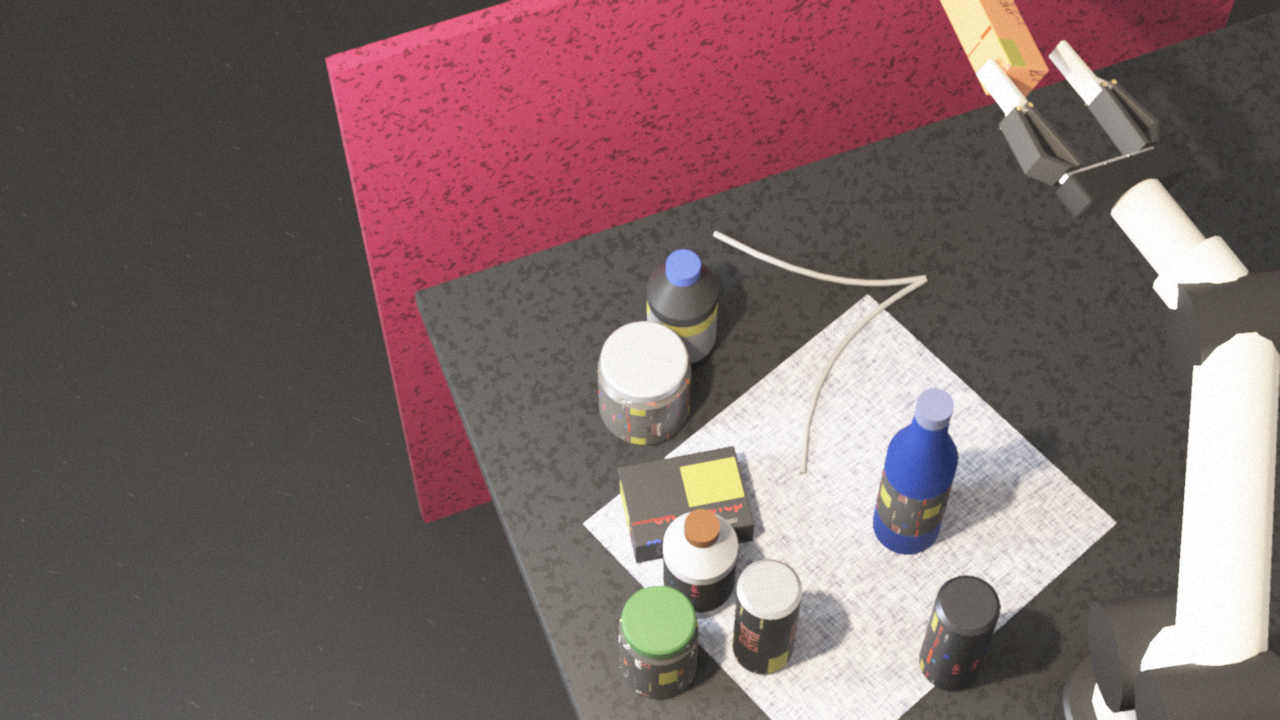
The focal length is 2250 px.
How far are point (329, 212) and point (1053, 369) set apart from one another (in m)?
1.422

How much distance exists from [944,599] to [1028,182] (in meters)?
0.524

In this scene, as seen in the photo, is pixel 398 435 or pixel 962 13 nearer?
pixel 962 13

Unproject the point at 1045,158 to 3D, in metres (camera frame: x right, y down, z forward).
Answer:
(0.335, -0.167, 1.863)

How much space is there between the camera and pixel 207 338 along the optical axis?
3119 mm

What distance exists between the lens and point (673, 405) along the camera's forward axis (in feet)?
6.525

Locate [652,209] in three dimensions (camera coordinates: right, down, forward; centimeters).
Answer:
(1.4, -16.8, 251.8)

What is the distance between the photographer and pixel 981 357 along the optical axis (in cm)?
208.6

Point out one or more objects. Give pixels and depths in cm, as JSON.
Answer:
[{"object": "bottle", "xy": [701, 560], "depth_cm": 187.4}]

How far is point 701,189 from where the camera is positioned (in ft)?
8.270

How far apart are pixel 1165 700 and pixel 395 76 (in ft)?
3.108

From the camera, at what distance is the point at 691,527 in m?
1.862

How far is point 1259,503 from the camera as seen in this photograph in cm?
173.8

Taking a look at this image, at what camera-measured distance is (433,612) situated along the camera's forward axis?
2924 millimetres

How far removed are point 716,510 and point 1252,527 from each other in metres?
0.471

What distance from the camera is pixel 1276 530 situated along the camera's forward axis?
78.79 inches

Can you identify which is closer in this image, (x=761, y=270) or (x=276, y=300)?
(x=761, y=270)

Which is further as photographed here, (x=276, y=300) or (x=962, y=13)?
(x=276, y=300)
